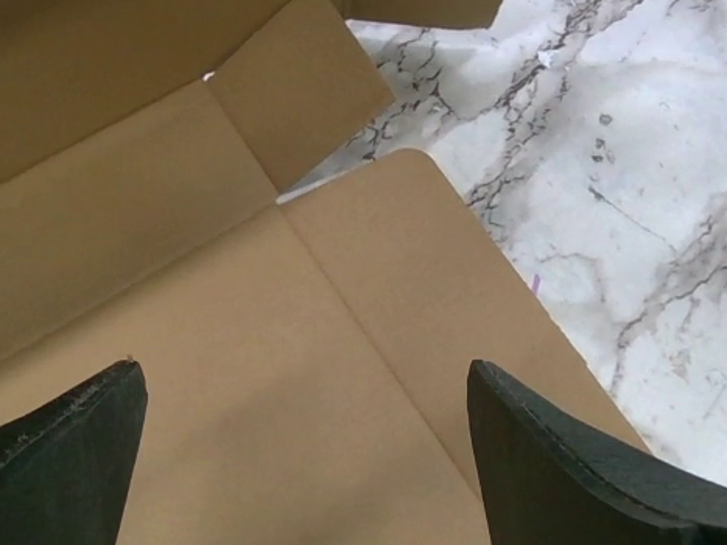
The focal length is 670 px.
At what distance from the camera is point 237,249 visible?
0.25m

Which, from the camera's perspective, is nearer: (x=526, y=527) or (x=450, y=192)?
(x=526, y=527)

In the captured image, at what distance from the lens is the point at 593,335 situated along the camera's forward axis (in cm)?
26.0

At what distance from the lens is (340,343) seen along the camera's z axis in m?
0.25

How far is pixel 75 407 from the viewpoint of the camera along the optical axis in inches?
4.38

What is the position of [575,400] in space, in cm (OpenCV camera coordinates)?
(7.5, 4.6, 24.2)

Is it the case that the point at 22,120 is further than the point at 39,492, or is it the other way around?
the point at 22,120

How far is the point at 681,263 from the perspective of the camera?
0.27m

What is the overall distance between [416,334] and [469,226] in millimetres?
48

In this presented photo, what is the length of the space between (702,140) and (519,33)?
0.298 feet

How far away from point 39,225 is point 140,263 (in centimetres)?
4.1

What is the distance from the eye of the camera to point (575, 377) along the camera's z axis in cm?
24.5

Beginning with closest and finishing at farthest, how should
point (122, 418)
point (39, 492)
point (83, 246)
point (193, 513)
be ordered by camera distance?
point (39, 492)
point (122, 418)
point (193, 513)
point (83, 246)

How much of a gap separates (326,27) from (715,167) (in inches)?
6.81

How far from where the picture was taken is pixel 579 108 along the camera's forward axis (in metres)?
0.29

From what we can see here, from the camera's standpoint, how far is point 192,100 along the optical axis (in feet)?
0.88

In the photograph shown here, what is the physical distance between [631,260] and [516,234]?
47 mm

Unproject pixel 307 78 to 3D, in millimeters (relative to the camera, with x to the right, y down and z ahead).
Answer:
(-21, -72, 253)

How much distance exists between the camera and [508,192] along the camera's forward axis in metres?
0.27

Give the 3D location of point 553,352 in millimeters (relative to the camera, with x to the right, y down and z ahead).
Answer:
(69, 29, 248)

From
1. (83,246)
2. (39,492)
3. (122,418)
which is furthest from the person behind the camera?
(83,246)

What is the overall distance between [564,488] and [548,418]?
0.02m

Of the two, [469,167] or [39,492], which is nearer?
[39,492]
